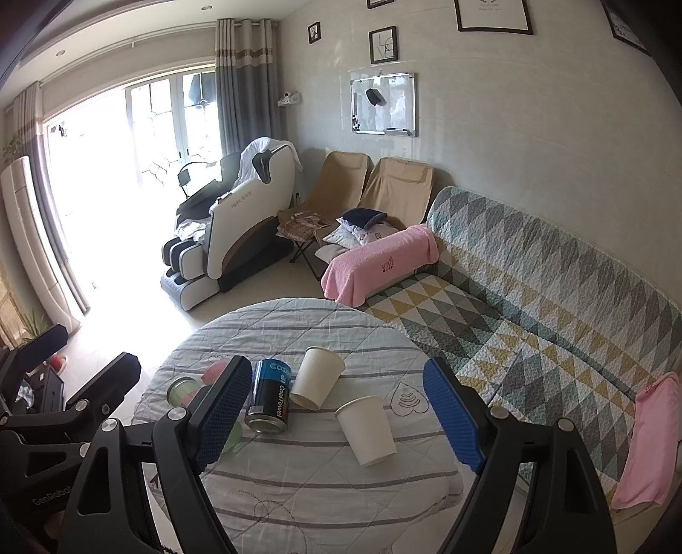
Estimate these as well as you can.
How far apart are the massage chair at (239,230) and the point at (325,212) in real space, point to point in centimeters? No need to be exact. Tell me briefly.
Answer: 72 centimeters
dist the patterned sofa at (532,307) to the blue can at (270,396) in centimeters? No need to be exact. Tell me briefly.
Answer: About 114 centimeters.
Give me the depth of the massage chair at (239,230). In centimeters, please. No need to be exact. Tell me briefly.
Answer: The depth is 176 centimeters.
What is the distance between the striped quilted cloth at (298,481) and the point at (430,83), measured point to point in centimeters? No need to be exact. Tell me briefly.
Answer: They're about 178 centimeters apart.
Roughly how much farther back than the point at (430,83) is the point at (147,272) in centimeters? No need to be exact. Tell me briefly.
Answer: I'd say 118 centimeters.
